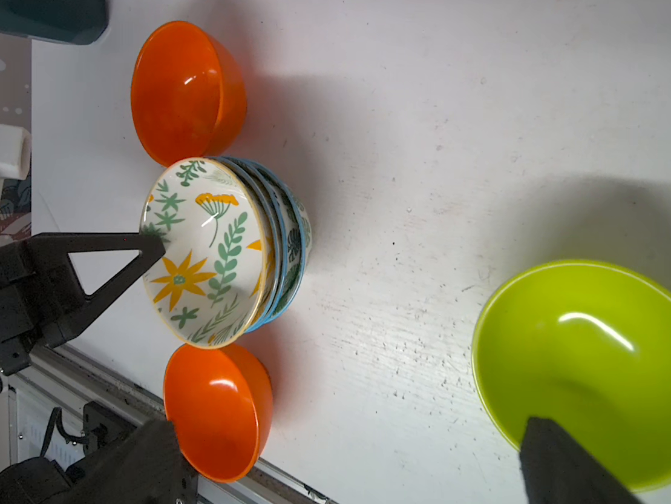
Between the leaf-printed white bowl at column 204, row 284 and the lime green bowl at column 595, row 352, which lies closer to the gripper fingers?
The lime green bowl.
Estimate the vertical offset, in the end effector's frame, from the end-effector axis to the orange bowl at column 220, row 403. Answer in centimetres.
Down 22.9 cm.
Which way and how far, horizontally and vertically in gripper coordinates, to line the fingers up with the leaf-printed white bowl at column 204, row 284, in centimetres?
Left 11.2 cm / down 9.9 cm.
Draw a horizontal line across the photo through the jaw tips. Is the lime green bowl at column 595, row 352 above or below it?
Above.
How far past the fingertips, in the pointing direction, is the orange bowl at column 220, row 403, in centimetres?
19.9 cm.
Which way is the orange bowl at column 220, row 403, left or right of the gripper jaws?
Left.
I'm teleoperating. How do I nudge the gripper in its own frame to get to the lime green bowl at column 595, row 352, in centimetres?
Right 14.6 cm / down 9.1 cm / forward 11.9 cm.
